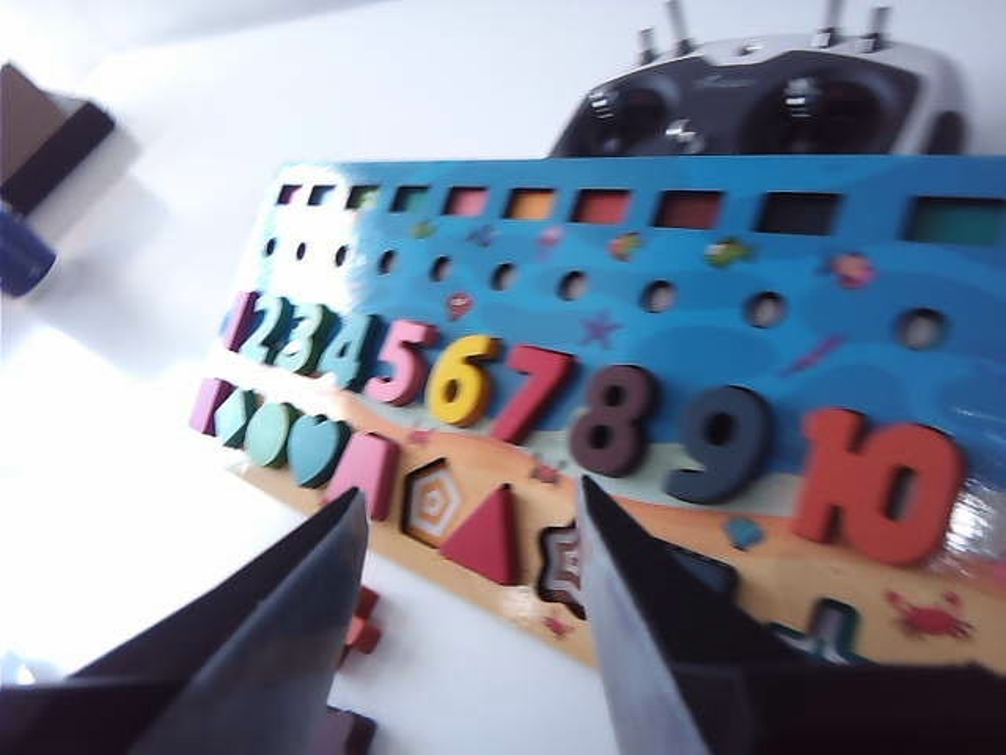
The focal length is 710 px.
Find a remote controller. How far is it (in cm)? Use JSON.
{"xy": [753, 96], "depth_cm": 28.5}
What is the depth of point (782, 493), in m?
0.213
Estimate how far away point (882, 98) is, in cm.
25.8
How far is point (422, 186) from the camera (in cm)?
35.5
